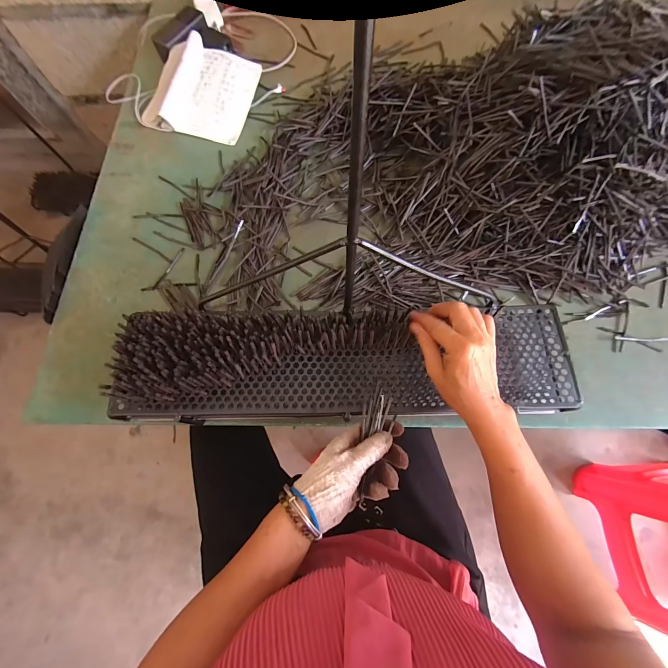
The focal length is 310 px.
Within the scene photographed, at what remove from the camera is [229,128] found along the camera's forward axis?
66.8 cm

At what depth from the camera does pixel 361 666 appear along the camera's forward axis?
205 mm

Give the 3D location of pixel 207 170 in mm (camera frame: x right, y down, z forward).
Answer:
(-262, -337, 641)

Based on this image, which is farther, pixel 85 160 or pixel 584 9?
pixel 85 160

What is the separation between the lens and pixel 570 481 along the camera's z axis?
3.351ft

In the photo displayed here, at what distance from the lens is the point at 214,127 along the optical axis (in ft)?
2.182

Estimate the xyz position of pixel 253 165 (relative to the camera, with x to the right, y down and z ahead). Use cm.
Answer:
(-16.3, -34.3, 63.1)

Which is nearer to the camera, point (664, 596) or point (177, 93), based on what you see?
point (177, 93)

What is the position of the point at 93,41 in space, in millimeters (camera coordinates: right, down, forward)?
(-731, -888, 942)

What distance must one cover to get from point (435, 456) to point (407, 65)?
2.802 feet

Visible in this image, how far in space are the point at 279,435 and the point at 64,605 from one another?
784mm

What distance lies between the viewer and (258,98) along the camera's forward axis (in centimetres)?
69.5

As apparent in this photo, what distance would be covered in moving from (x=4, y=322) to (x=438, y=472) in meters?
1.635

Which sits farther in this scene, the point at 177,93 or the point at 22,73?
the point at 22,73

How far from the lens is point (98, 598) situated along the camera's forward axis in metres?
0.896

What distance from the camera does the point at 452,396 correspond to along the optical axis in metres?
0.331

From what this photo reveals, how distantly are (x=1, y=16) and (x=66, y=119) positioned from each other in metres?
0.323

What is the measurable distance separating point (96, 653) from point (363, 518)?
973 mm

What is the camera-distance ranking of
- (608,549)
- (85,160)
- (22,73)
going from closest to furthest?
(608,549), (22,73), (85,160)

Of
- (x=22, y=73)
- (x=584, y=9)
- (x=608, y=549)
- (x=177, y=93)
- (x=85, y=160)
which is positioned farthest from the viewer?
(x=85, y=160)

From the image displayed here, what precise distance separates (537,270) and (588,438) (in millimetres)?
846

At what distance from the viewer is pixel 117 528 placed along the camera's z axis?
38.80 inches

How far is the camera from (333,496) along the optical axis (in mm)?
315
